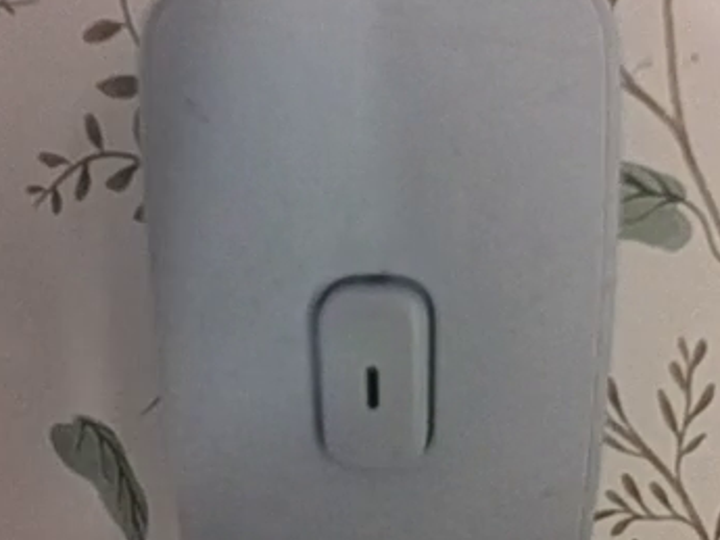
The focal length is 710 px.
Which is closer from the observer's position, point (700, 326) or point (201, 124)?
point (201, 124)

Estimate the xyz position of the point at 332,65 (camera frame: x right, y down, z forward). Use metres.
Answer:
(-0.002, -0.015, 0.050)

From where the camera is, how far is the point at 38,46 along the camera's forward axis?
4.08 inches

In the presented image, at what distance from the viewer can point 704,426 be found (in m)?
0.096

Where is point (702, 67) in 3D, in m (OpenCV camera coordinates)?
(0.047, -0.028, 0.089)

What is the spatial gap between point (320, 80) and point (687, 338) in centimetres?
7.1

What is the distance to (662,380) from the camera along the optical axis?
9.6 centimetres

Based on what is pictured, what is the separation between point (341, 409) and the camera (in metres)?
0.055

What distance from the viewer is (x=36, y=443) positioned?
11.5 centimetres

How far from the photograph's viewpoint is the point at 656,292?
0.310ft

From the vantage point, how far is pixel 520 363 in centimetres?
5.3

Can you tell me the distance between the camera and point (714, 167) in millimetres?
91

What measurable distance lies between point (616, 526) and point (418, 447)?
0.063 m

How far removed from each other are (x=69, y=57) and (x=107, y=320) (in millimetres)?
42

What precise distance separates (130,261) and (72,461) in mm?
38

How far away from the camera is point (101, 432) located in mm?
112

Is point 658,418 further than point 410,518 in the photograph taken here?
Yes

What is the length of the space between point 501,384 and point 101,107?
7.9 centimetres

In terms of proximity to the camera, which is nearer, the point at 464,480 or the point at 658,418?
the point at 464,480

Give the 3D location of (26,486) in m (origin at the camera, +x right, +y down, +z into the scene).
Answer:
(-0.061, 0.039, 0.117)

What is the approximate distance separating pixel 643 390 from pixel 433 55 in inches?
2.68
